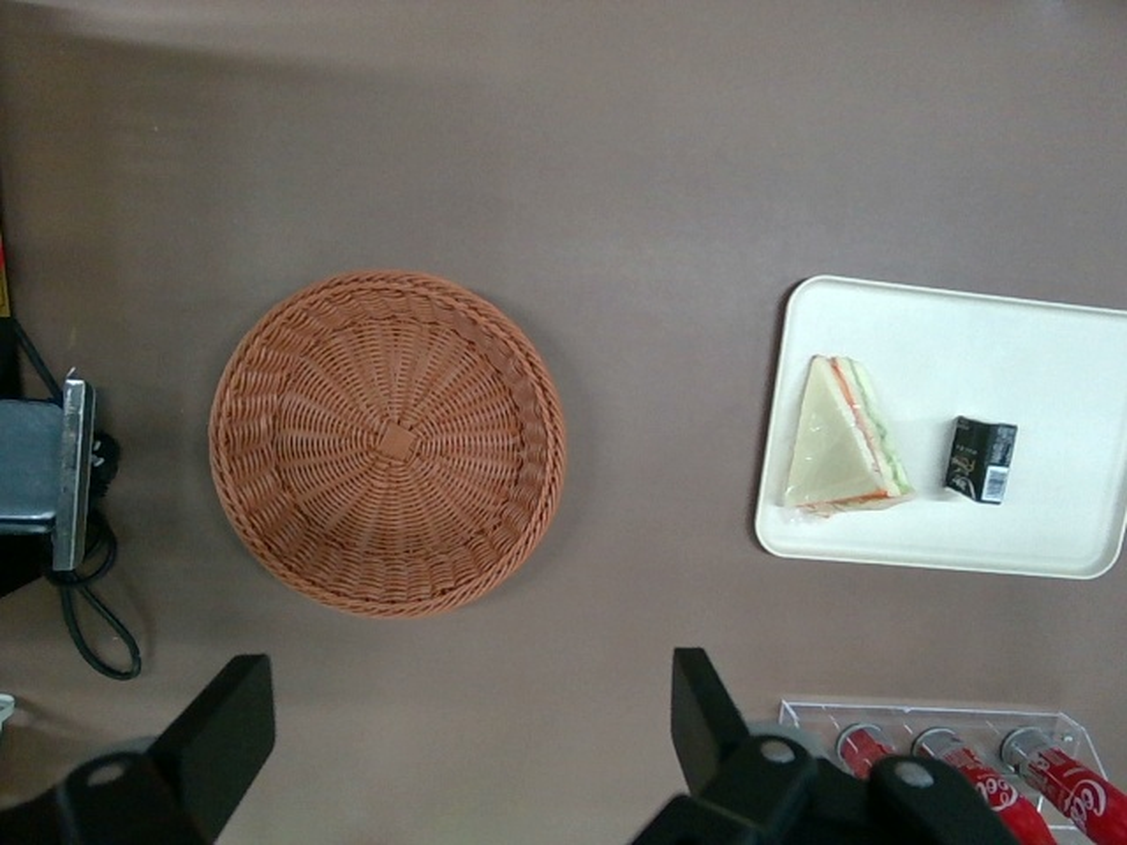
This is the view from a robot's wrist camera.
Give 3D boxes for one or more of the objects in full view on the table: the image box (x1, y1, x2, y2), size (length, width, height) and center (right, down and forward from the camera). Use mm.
- round wicker basket: [210, 271, 565, 616]; [282, 281, 55]; [-147, 18, 591] mm

